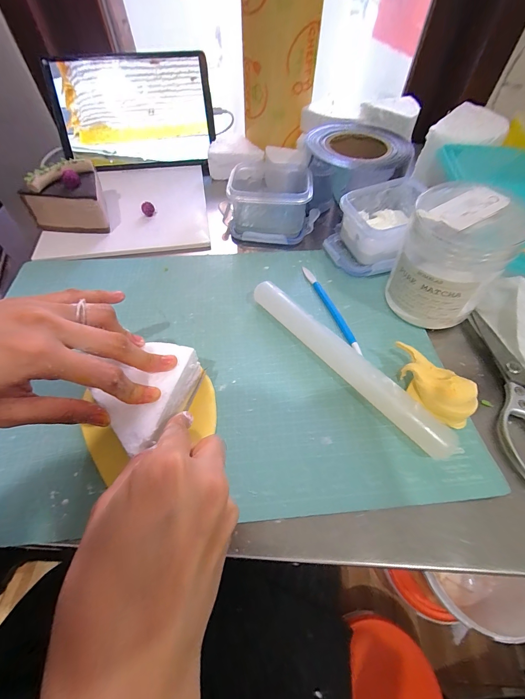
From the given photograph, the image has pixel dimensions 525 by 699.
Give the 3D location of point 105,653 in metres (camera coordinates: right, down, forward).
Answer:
(-0.054, 0.104, 0.103)

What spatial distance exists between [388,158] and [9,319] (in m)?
0.415

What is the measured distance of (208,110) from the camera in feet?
1.555

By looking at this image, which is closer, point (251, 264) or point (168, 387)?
point (168, 387)

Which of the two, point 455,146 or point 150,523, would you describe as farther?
point 455,146

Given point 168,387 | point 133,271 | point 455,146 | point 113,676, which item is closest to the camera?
point 113,676

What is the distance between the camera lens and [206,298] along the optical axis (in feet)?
1.102

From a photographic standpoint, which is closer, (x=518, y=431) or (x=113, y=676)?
(x=113, y=676)

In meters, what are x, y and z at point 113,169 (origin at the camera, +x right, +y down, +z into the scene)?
(-0.242, -0.293, 0.478)

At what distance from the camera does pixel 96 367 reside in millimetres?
177

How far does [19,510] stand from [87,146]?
50.9cm

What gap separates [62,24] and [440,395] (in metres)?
1.109

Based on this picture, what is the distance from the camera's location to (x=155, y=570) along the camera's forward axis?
0.380 feet

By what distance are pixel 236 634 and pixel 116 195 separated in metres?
0.541

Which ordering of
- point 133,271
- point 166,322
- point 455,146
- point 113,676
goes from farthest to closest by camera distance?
point 455,146
point 133,271
point 166,322
point 113,676

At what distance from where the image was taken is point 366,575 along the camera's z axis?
2.577ft

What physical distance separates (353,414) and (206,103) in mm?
540

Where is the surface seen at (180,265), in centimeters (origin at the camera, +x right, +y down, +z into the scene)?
(-10.1, -10.3, 36.3)

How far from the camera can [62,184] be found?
1.148 ft

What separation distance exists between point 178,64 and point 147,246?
0.984ft

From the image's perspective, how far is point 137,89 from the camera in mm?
451

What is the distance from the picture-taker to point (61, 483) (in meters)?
0.224

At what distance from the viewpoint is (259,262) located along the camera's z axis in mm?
368
